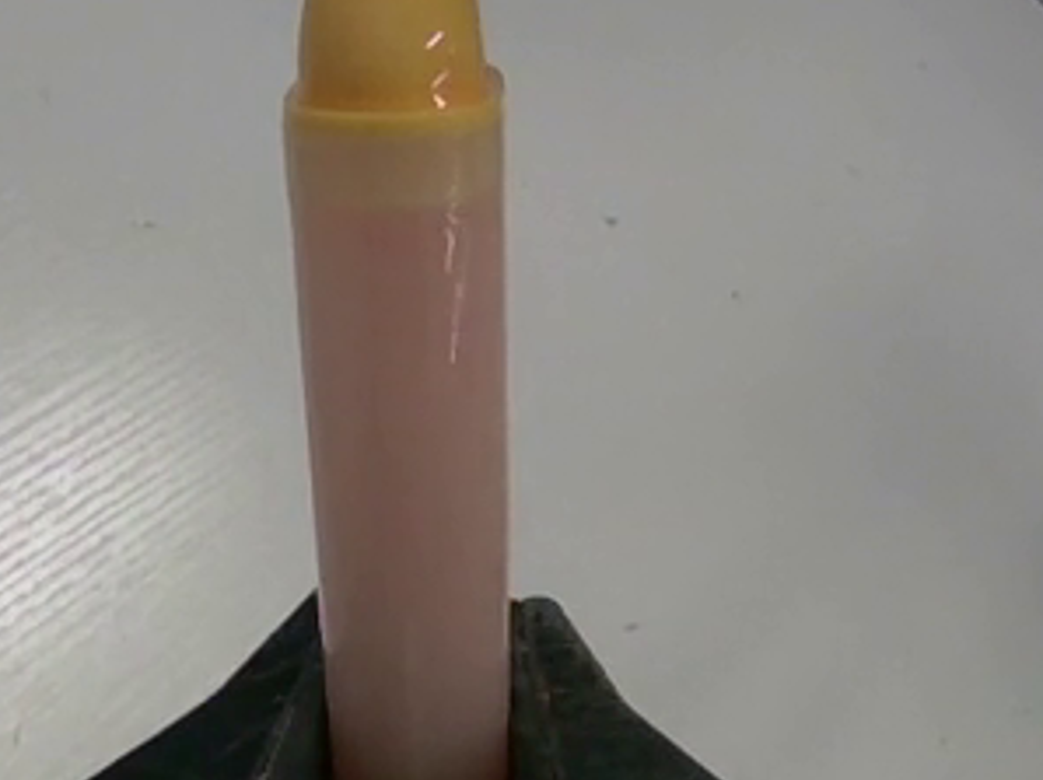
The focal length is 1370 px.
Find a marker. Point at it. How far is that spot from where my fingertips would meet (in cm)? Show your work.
Where the fingertips would meet: at (435, 620), depth ≈ 14.9 cm
Marker: at (397, 99), depth ≈ 8.3 cm
Forward = object depth - fingertip depth = 8.3 - 14.9 = -6.6 cm
Right of the fingertips ≈ 0.0 cm
Down from the fingertips ≈ -3.9 cm
Total distance = √(forward² + right² + down²) = √((-6.6)² + 0.0² + (-3.9)²) = 7.7 cm
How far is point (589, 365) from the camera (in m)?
0.38
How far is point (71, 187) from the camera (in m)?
0.33
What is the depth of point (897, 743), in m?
0.36
